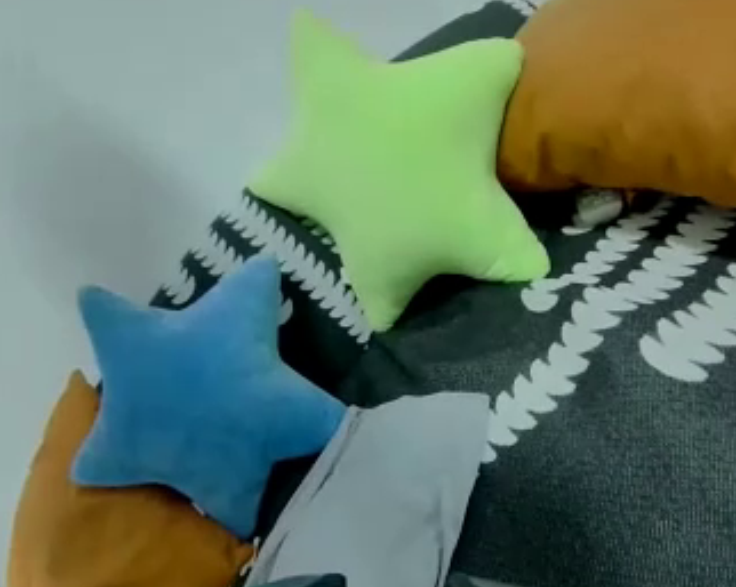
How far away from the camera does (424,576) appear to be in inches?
6.65

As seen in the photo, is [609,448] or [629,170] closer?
[609,448]

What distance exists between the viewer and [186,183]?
1.732 feet

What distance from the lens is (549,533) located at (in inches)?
5.69

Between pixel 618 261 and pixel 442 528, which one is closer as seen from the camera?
pixel 442 528

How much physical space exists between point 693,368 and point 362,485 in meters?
0.277

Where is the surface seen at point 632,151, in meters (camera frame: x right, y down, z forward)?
(0.187, -0.117, 0.221)

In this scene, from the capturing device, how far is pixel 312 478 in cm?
33.8

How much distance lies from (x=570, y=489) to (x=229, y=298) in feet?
1.224

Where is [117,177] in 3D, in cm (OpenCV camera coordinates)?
(-38.2, -20.1, 49.5)

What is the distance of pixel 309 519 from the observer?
0.962ft

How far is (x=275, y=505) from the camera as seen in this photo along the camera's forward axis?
36.7 cm

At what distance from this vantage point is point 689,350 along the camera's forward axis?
0.528 ft

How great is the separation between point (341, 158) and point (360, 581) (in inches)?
15.26

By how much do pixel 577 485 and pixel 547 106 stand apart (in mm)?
300

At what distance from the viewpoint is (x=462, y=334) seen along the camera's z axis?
344mm

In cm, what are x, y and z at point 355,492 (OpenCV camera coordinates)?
(-1.4, 18.1, 28.2)

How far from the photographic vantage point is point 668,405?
0.483 ft

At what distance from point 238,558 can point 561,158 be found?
545mm

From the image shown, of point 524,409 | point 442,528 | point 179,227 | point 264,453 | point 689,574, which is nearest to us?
point 689,574

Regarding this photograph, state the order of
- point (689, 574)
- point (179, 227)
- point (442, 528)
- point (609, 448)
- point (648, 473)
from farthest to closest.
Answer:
point (179, 227)
point (442, 528)
point (609, 448)
point (648, 473)
point (689, 574)

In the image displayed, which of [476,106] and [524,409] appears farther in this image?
[476,106]

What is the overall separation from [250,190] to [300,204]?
0.122 meters
